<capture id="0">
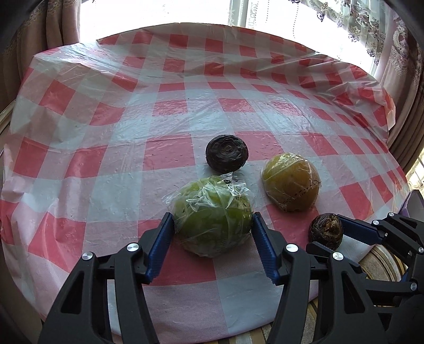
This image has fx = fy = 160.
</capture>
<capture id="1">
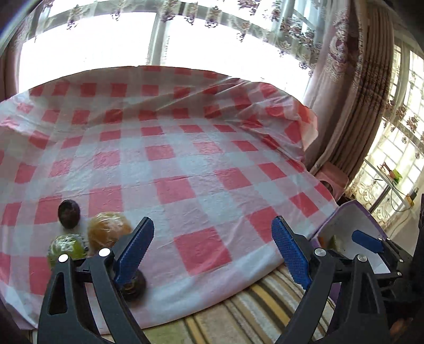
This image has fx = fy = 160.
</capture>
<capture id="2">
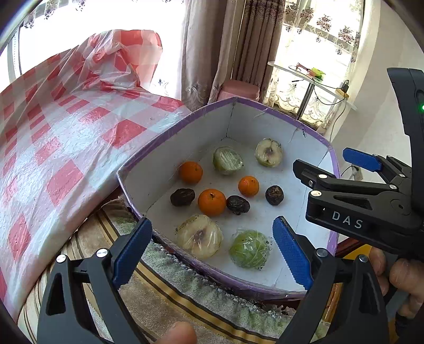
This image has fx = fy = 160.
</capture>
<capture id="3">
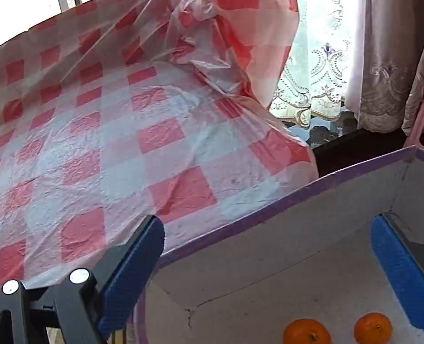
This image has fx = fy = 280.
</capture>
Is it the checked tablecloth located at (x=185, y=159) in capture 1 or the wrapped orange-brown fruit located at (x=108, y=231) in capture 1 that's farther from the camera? the checked tablecloth
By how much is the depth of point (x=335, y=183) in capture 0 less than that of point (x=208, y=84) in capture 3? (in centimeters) 22.3 centimetres
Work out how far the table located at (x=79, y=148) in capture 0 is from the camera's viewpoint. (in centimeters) 17.2 centimetres
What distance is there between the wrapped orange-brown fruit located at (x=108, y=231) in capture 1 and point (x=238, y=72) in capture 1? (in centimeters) 81.0 centimetres
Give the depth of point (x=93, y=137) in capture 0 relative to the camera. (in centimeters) 18.8 centimetres
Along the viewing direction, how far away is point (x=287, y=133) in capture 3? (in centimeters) 29.0 centimetres
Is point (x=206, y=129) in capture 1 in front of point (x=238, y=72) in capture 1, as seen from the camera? yep
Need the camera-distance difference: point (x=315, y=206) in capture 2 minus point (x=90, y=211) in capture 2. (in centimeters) -5.0 centimetres
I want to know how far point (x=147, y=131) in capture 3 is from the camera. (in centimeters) 35.4 centimetres
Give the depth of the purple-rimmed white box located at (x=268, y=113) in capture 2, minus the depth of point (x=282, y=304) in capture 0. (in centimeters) 27.7 centimetres
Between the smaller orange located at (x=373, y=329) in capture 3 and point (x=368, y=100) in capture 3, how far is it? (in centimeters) 101.3 centimetres
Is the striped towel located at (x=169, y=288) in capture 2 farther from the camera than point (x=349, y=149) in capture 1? nope
